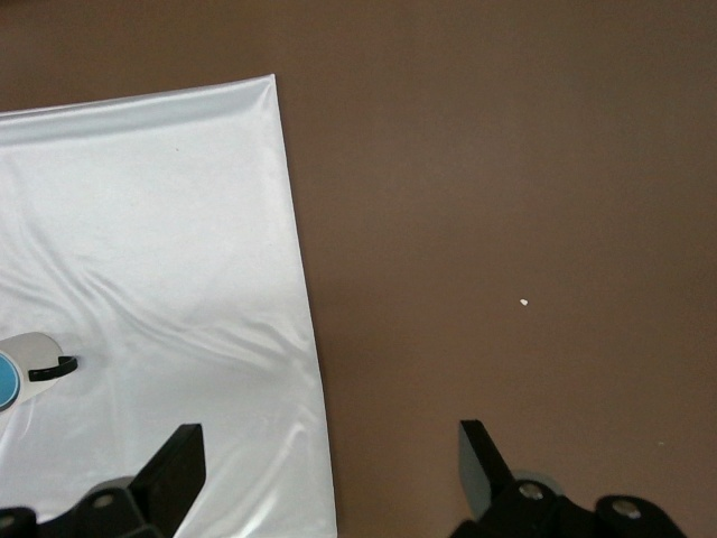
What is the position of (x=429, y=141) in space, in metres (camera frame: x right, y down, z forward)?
(0.093, -0.176, 0.590)

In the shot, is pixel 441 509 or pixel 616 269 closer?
pixel 616 269

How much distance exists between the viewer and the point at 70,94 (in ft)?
1.936

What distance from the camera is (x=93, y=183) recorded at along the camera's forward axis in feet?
1.973

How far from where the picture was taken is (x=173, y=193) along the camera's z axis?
602mm

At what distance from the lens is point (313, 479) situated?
64.0 cm

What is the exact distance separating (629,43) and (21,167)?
84.6 cm

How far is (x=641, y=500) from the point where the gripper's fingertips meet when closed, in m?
0.100

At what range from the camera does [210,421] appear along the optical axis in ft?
2.084

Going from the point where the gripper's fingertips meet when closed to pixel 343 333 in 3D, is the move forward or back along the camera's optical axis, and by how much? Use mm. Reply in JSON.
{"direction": "forward", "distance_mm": 457}

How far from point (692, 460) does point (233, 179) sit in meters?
0.777

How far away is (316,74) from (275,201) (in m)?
0.180

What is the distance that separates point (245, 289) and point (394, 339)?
0.732 ft

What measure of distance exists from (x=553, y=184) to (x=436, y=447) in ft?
1.352

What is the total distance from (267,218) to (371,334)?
0.722 ft

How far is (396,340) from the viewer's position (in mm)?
621

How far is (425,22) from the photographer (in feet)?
1.883

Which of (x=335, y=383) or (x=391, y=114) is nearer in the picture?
(x=391, y=114)

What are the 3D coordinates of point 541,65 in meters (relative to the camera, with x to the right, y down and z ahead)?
(0.242, -0.275, 0.577)

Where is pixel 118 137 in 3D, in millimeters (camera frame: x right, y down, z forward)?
(-336, -184, 594)

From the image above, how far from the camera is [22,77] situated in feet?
1.931

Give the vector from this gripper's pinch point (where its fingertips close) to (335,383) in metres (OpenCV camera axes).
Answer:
(-0.026, 0.104, 0.465)

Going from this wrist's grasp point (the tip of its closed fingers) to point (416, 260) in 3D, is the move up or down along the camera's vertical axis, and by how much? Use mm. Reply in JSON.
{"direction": "up", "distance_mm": 74}

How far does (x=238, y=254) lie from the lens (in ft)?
1.999
